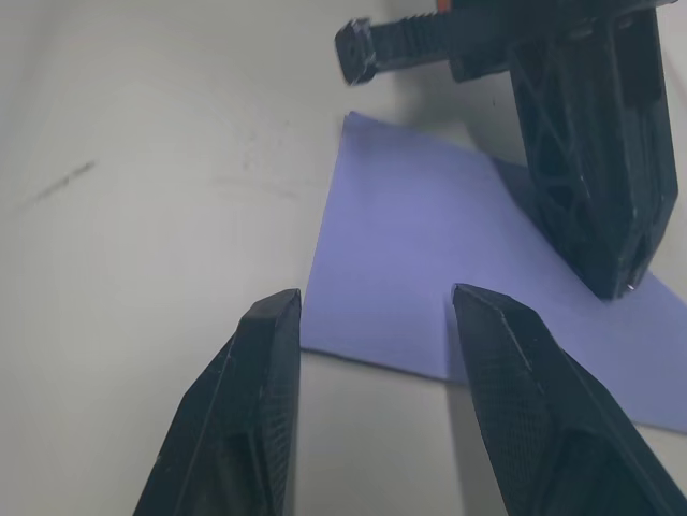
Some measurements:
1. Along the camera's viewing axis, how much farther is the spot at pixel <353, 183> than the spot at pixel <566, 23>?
approx. 0.029 metres
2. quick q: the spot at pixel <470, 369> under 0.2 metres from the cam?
yes
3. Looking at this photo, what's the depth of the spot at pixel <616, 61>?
approx. 0.092 metres
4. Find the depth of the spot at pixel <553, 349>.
approx. 0.067 metres
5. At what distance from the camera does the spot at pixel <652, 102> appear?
approx. 0.096 metres
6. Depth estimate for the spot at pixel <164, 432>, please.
approx. 0.084 metres
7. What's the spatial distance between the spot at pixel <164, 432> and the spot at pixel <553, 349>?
approx. 0.075 metres
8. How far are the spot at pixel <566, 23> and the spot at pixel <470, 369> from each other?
approx. 0.077 metres
